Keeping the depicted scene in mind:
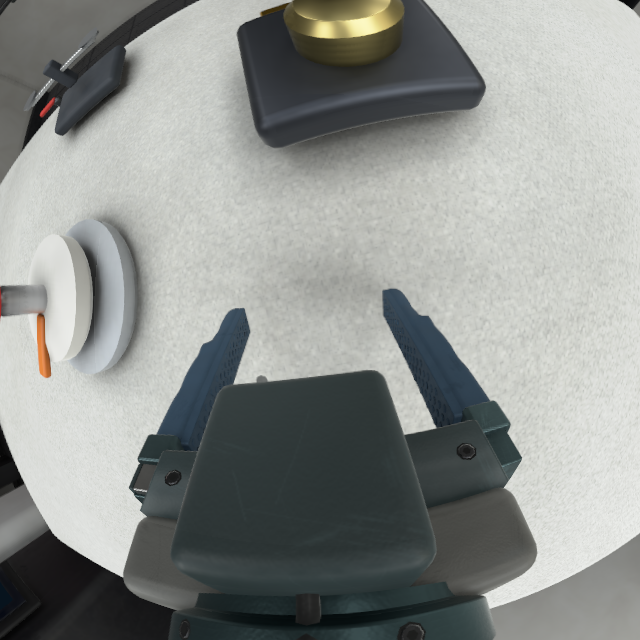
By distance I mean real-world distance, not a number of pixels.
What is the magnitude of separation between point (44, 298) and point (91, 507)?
380mm

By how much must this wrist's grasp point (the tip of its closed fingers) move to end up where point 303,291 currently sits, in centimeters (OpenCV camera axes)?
(-0.8, -1.5, 3.3)

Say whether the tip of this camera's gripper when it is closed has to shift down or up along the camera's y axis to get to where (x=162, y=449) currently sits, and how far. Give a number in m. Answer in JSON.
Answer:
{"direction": "down", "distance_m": 0.044}

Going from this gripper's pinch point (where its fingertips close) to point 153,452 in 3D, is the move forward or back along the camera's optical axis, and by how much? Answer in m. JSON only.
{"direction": "back", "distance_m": 0.099}

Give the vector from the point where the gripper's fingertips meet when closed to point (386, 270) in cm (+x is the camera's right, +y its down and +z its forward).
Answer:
(4.8, -2.8, 2.2)

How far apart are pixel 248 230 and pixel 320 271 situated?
64 mm

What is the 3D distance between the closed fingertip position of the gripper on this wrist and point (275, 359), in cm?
6.1

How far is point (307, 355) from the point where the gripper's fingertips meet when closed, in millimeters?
48

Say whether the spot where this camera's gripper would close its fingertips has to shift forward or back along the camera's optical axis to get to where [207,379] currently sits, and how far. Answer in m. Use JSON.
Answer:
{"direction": "back", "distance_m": 0.062}

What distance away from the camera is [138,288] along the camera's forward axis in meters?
0.23

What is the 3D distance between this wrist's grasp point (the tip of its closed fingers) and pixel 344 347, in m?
0.04

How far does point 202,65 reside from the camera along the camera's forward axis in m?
0.20

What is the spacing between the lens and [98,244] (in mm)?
203

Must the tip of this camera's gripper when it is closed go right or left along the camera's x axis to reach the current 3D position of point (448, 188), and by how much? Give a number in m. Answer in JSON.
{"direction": "right", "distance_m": 0.095}

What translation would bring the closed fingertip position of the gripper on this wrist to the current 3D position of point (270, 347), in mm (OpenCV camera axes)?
(-33, 26, 41)

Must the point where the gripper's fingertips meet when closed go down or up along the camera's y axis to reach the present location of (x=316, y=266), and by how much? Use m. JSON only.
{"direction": "up", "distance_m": 0.032}

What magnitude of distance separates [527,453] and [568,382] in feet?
0.23

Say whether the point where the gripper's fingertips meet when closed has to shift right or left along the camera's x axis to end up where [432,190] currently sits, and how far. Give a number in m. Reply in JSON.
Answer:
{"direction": "right", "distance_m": 0.083}

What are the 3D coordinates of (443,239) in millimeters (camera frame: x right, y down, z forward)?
(85, -56, 181)

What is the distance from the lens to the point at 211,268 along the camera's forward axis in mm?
213
